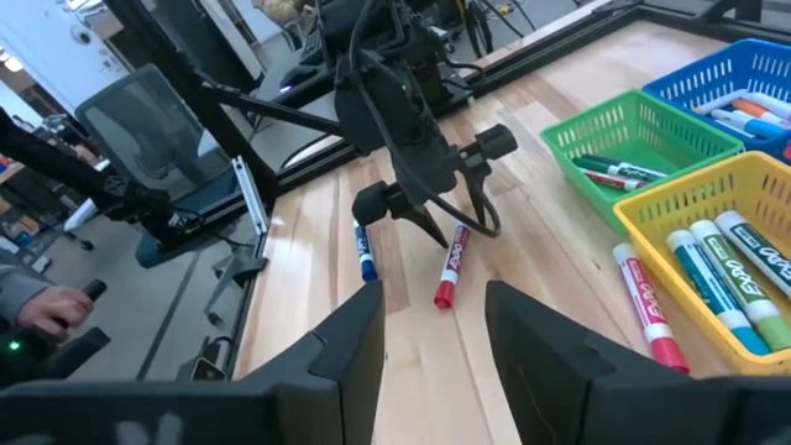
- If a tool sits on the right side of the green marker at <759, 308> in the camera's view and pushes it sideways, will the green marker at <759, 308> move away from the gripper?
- no
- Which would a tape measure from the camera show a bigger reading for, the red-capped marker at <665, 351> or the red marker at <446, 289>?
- the red marker
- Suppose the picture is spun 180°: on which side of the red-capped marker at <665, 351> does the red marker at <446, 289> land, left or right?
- right
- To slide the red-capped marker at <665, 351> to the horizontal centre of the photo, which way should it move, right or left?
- left
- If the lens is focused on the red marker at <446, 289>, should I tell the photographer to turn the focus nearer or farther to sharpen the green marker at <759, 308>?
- nearer
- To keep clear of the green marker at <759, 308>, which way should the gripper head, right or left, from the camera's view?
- left
